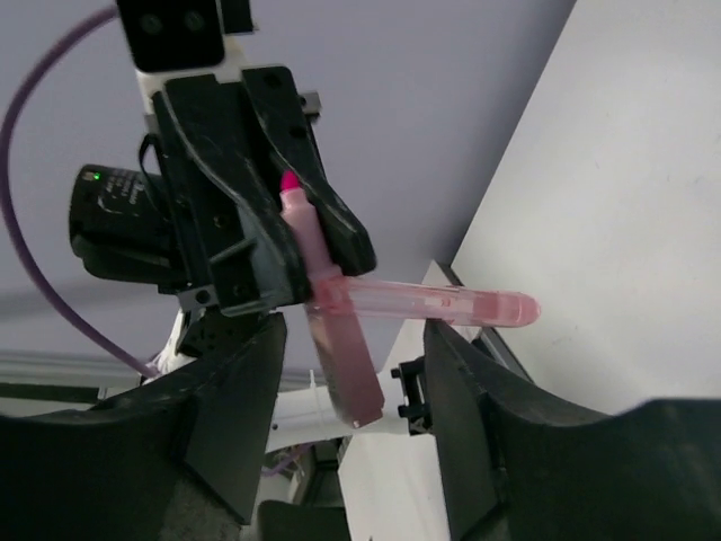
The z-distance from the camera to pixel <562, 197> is 53.2 centimetres.
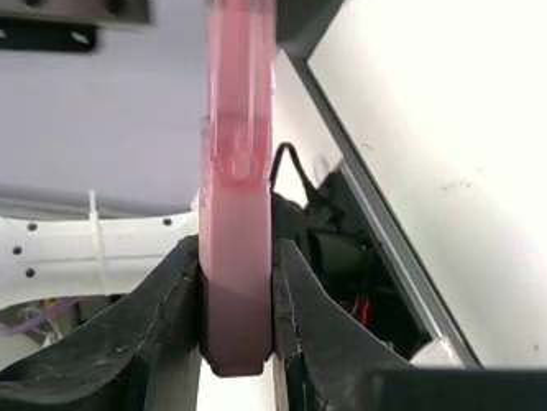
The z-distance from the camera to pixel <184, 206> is 89.7 centimetres.
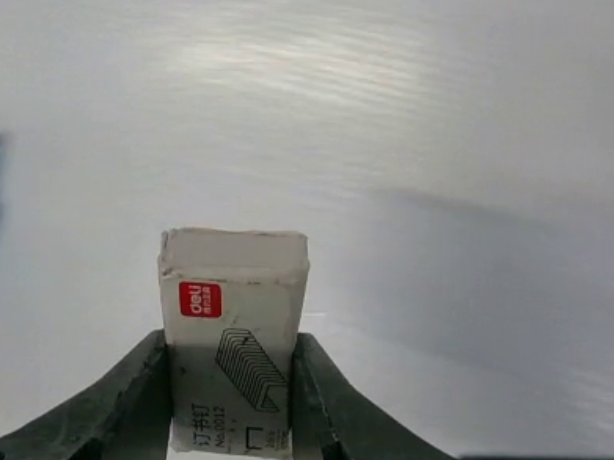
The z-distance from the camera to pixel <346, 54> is 23.0 centimetres.
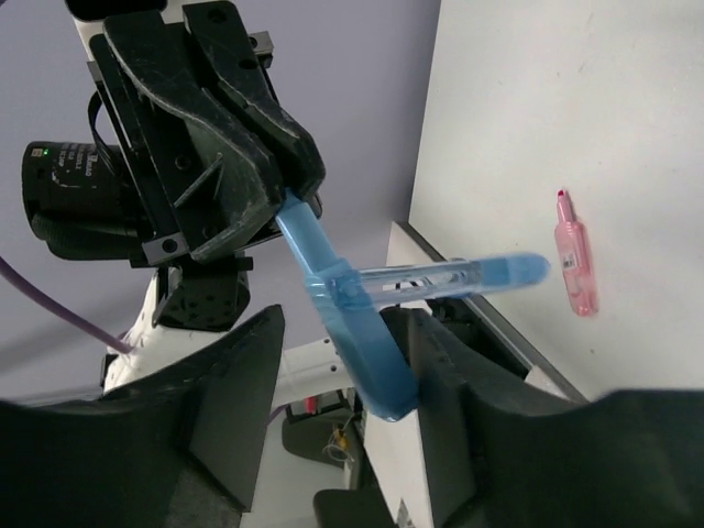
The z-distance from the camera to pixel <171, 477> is 6.3 centimetres.
